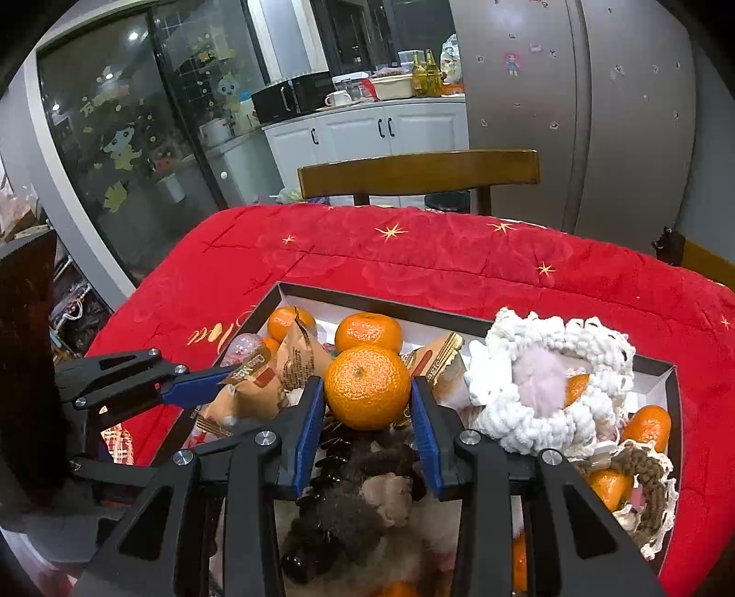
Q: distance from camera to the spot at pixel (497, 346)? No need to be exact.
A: Approximately 9 centimeters.
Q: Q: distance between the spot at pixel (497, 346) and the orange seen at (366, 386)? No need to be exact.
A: Roughly 5 centimeters in a straight line.
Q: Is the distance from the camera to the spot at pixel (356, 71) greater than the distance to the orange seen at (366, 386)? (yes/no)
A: Yes.
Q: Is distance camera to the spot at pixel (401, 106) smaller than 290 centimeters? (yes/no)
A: Yes.
